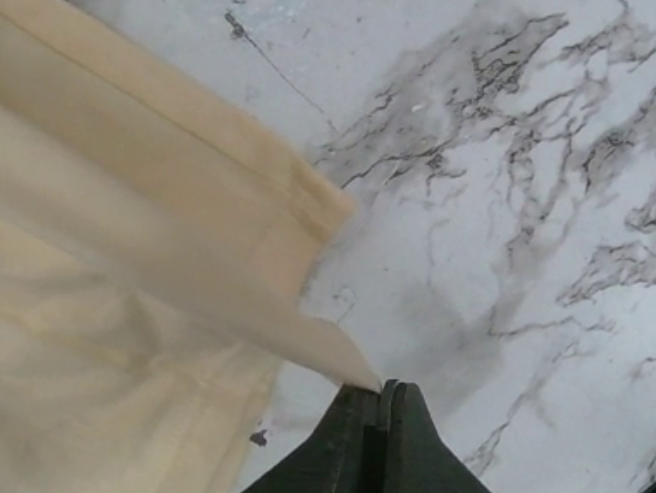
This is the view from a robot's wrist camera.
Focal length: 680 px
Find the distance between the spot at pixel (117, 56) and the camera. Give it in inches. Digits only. 7.2
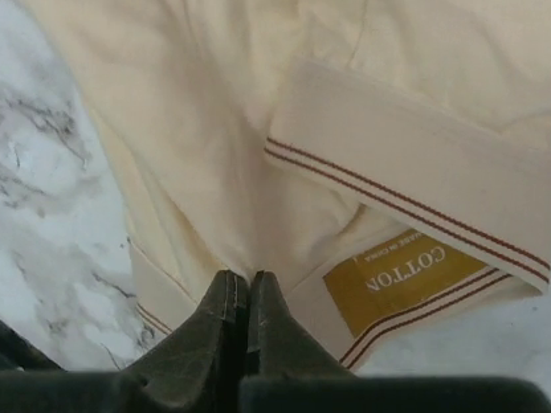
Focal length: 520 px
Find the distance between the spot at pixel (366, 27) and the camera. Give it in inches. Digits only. 6.1
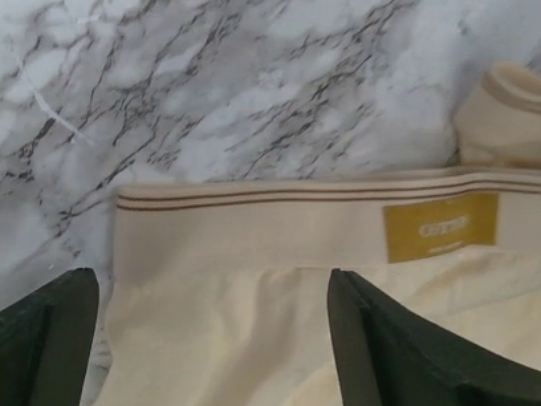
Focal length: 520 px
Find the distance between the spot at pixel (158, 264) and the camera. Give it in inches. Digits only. 7.6
